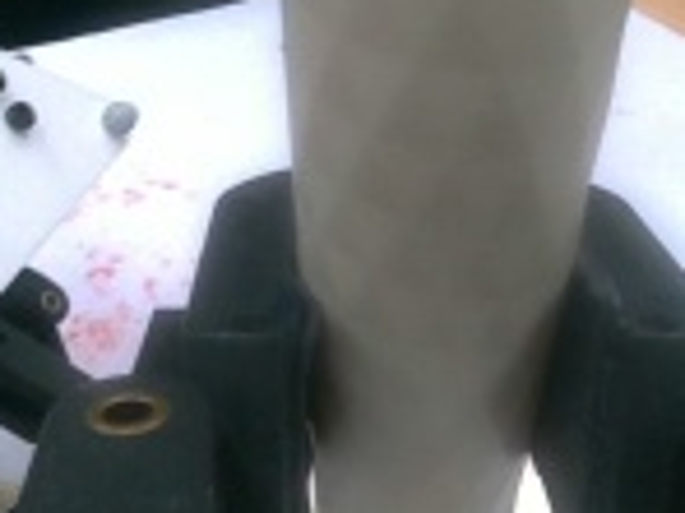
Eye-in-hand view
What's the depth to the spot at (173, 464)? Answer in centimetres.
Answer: 6.6
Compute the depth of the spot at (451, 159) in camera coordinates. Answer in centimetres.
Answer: 7.1
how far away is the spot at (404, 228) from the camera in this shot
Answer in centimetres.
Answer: 7.5
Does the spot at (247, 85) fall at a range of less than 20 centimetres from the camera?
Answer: No.
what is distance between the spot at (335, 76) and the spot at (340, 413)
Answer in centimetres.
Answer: 3.5
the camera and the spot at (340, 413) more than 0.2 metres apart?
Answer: No.
